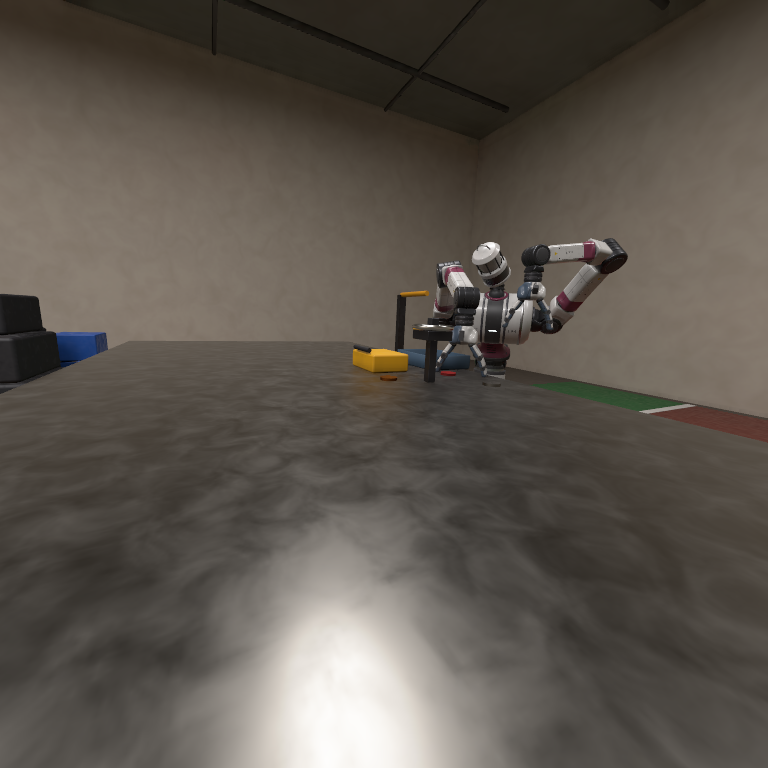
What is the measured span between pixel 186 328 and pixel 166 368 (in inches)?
241.82

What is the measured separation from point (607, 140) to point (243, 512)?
25.342ft

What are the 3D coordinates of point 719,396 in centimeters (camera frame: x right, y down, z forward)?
(442.6, 16.5, 457.0)

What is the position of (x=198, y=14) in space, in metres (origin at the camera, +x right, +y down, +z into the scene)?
(-2.693, -5.365, 5.030)

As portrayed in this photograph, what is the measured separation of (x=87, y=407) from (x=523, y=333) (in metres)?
1.484

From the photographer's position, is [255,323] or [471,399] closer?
[471,399]

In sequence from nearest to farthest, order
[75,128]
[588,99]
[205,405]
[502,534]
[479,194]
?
[502,534] < [205,405] < [75,128] < [588,99] < [479,194]

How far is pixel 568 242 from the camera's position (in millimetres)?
6360

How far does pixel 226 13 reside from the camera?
4.993 metres

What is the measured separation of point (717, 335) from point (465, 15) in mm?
5584

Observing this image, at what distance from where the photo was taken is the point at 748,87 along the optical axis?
4.185 m

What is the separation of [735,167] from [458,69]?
4.407m

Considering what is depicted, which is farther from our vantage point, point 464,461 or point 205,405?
point 205,405

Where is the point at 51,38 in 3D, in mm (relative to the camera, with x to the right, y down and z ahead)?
(-4715, -4900, 4913)

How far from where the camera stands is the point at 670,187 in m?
4.933

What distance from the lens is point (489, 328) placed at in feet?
5.106

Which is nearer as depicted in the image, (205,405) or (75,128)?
(205,405)

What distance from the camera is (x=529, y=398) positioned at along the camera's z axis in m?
0.832

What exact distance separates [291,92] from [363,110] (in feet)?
4.690

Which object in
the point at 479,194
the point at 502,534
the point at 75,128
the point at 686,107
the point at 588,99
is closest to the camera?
the point at 502,534

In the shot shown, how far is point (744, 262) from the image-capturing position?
4.293 m

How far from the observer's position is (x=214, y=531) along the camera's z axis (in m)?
0.288

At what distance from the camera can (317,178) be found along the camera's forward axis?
6.821 meters
